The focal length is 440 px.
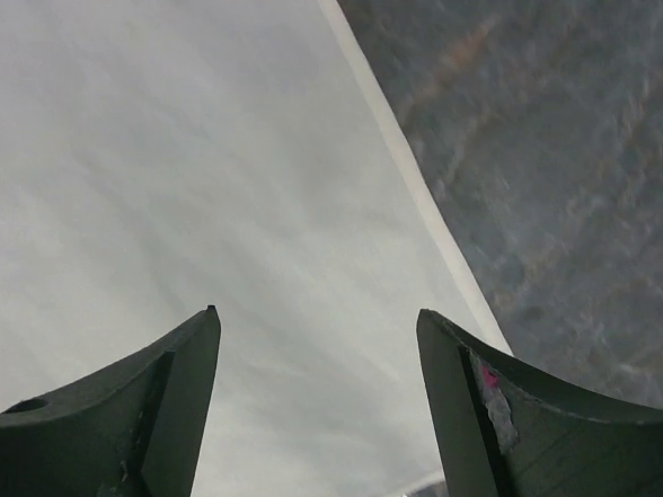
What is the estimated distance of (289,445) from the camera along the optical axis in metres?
0.278

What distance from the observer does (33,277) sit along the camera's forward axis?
24.5 centimetres

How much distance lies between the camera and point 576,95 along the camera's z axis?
0.727ft

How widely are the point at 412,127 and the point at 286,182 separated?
0.070 m

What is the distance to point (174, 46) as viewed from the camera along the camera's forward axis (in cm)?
21.3

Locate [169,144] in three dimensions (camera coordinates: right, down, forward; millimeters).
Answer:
(-83, -53, 225)

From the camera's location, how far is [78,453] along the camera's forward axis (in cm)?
6.3

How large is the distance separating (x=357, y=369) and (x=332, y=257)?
2.82 inches

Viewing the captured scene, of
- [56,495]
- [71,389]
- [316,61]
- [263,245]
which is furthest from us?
[263,245]

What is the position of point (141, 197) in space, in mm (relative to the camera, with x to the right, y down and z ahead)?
(-101, -27, 233)

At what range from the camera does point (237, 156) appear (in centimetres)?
22.8

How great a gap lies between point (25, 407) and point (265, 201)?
0.171 meters

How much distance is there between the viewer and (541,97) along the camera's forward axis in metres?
0.222

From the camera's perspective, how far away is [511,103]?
22.2cm

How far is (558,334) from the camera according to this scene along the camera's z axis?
0.846ft

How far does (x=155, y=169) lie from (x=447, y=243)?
0.161 metres

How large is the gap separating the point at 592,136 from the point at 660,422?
222 mm

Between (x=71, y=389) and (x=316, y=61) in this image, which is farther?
(x=316, y=61)

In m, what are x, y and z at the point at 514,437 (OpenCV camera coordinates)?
(0.032, 0.033, 0.076)

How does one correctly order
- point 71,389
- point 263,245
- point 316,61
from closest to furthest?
point 71,389 < point 316,61 < point 263,245

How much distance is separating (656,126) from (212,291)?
249 mm
